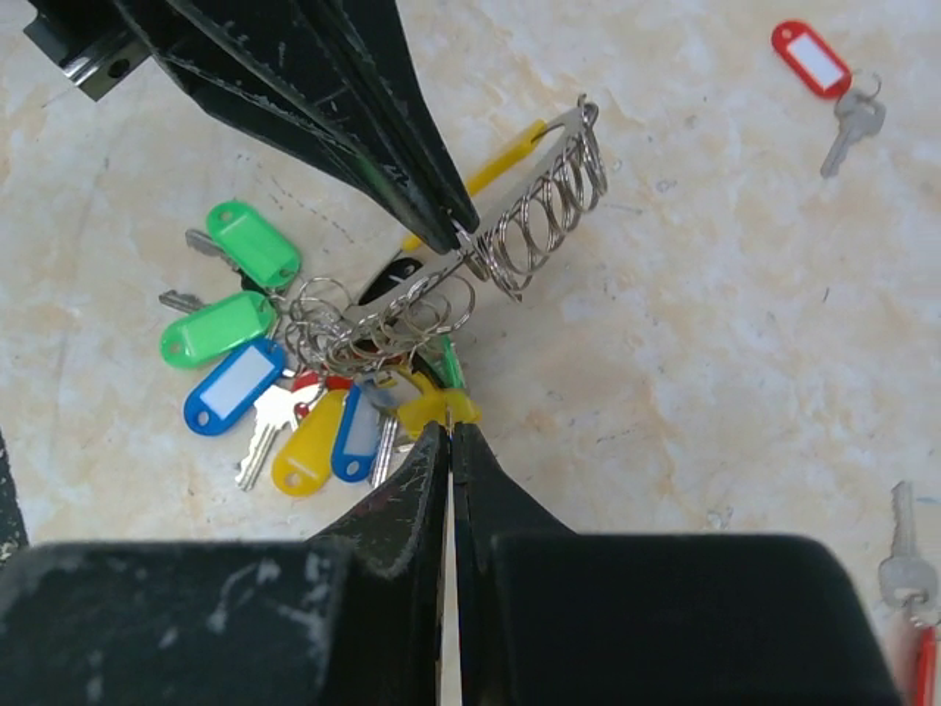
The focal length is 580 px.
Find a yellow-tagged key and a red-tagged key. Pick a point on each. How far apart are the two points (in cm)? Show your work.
Yellow-tagged key: pixel (302, 462), depth: about 23.1 cm
Red-tagged key: pixel (809, 55), depth: about 29.1 cm
Offset across the image: about 31.1 cm
Depth offset = 29.1 - 23.1 = 6.0 cm
Straight-line distance = sqrt(offset across the image^2 + depth offset^2) = sqrt(31.1^2 + 6.0^2) = 31.7 cm
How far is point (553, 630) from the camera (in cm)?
3.1
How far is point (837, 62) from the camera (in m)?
0.29
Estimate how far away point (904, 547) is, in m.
0.25
